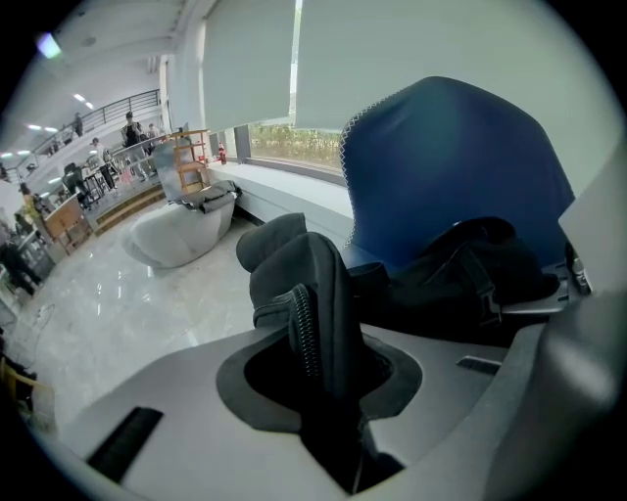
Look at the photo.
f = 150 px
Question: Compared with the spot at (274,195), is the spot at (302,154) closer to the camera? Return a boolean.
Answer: False

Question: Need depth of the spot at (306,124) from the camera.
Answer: 24.6 inches.

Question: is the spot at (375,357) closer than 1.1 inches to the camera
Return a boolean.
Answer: False

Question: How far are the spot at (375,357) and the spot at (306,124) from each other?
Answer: 35.5 inches.

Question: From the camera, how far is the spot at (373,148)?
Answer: 7.9 inches.

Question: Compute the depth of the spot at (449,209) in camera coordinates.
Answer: 7.7 inches.

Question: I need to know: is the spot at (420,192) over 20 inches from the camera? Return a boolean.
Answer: False

